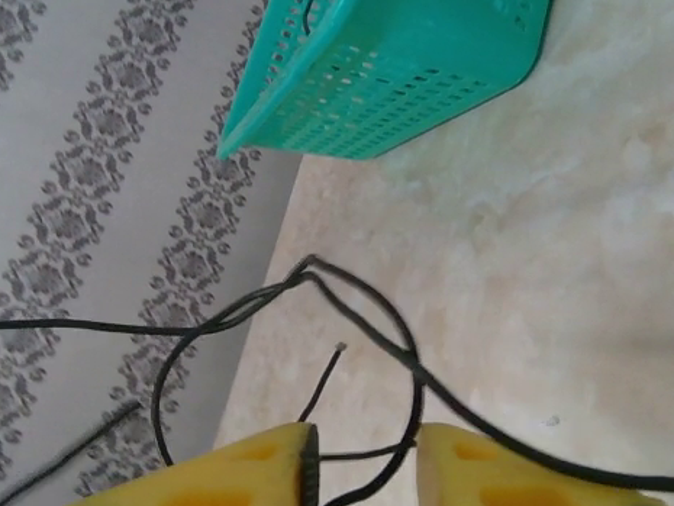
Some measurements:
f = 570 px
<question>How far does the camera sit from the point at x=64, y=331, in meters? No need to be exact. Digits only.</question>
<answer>0.59</answer>
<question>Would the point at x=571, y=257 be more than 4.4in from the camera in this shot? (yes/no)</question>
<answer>yes</answer>
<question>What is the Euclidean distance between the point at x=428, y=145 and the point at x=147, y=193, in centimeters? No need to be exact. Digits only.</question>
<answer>39</answer>
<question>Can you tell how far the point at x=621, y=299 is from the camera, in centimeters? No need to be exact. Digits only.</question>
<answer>18</answer>
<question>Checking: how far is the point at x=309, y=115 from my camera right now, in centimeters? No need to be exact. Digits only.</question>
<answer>32</answer>
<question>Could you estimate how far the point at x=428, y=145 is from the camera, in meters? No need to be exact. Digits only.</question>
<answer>0.35</answer>
